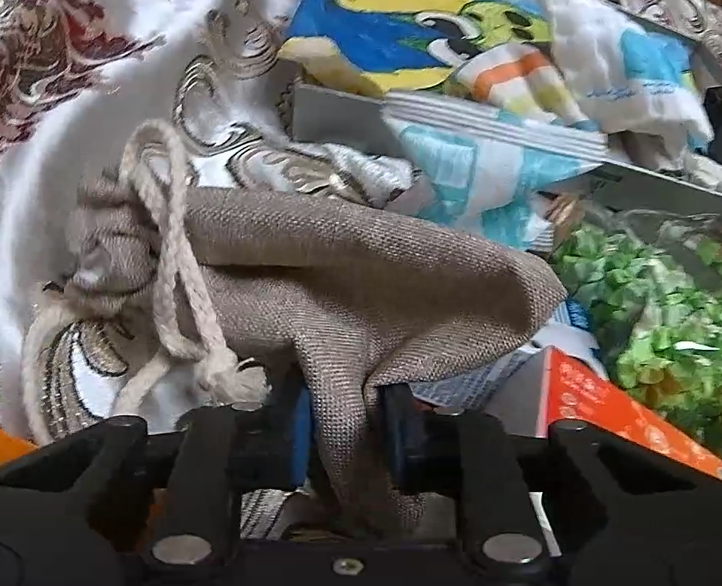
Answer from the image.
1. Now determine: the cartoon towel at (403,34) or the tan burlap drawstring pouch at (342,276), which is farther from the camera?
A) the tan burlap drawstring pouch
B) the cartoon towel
B
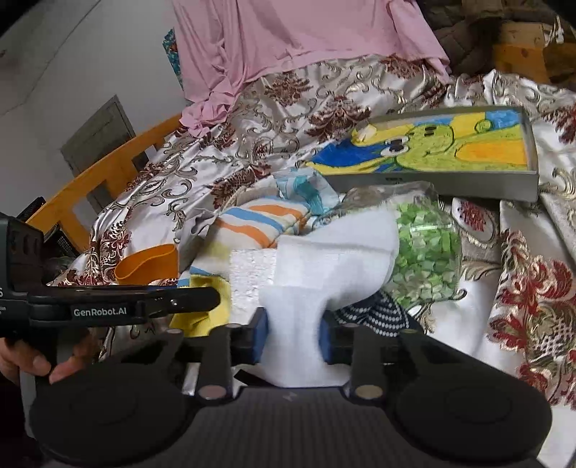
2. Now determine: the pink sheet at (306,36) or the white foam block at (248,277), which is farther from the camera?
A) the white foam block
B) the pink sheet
B
